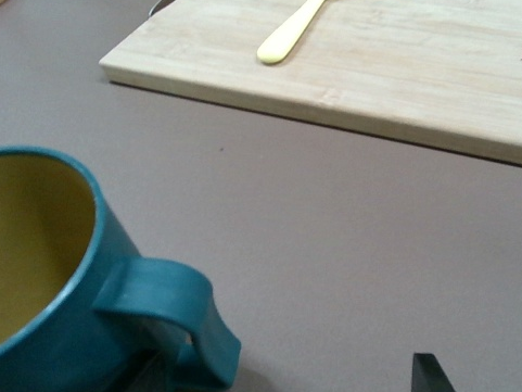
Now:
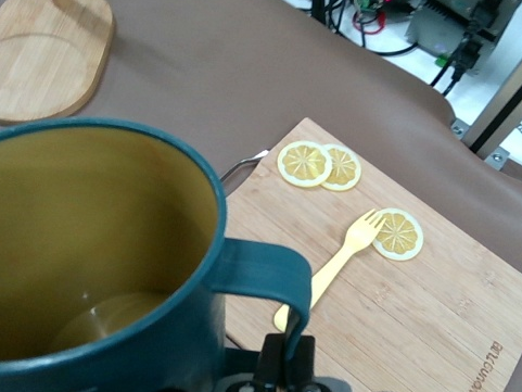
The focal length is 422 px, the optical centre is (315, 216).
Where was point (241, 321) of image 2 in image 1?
[221, 71]
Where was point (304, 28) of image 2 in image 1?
out of view
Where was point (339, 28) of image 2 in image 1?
out of view
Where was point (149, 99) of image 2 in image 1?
out of view
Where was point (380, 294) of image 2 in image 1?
[374, 17]
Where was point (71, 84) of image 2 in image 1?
out of view
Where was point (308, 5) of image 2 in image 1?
out of view
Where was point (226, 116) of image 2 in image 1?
out of view
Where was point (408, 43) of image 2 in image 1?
out of view
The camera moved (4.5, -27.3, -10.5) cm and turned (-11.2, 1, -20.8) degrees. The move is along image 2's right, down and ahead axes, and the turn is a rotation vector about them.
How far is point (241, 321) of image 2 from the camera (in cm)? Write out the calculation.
Match in image 1: (221, 71)
Lens distortion: small
Without the rotation = (221, 71) rotated by (11.2, -1, 20.8) degrees = (283, -57)
Disparity in y = -57 - 321 = -378 px
Pixels from centre = -57 - 216 = -273 px
Depth = (focal length * move down - pixels from centre * move ahead) / disparity = (422 * (-27.3) - (-273) * (-10.5)) / (-378) = (-11520.6 - 2866.5) / (-378) = -14387.1 / (-378) = 38.1 cm
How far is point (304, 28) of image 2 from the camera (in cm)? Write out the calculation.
Match in image 1: out of view, so can't triangulate
Depth: about 57.8 cm
